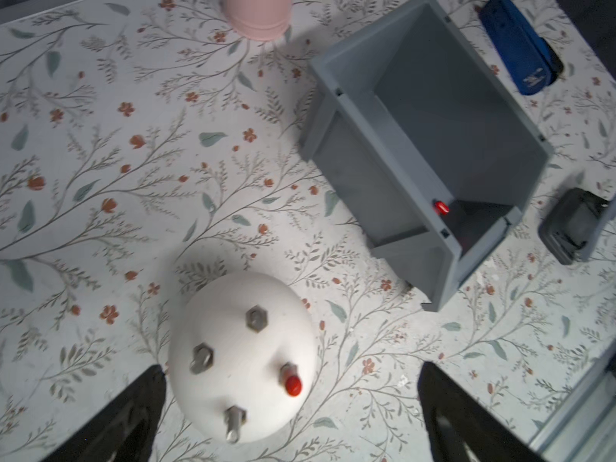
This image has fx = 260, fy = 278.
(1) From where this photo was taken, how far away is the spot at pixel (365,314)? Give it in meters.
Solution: It's about 0.308m away.
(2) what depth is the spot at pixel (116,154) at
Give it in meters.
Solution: About 0.272m from the camera.
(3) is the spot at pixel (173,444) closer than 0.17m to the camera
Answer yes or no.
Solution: no
